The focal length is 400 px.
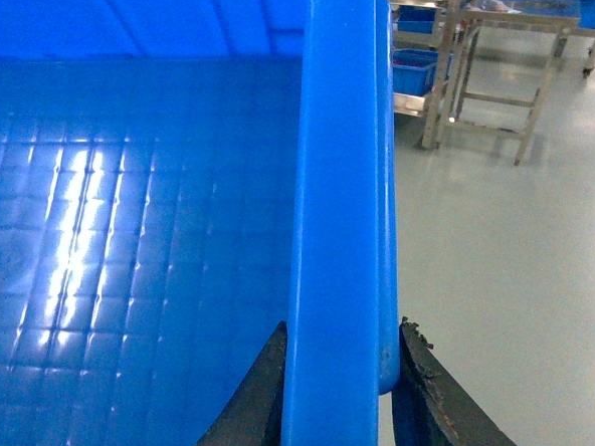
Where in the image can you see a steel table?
(496, 80)

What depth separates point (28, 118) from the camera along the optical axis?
11.31 inches

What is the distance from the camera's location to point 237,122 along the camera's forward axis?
0.264 m

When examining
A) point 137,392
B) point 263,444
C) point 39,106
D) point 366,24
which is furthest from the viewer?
point 39,106

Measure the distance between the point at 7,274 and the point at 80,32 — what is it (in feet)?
0.538

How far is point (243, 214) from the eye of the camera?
24.4cm

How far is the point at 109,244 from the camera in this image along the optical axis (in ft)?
0.805

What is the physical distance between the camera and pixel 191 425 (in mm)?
203

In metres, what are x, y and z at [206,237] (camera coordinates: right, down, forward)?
(-0.054, 0.009, 0.242)

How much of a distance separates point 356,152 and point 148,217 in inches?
7.75

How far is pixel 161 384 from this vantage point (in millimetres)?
216

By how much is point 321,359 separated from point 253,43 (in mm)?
243

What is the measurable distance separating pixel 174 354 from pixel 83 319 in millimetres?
58

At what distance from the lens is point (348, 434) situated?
65mm

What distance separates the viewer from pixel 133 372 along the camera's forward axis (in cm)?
21.9

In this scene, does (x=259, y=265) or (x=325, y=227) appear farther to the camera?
(x=259, y=265)

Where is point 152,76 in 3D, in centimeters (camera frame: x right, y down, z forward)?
(-10.1, -10.1, 28.4)

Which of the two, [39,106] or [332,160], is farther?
[39,106]
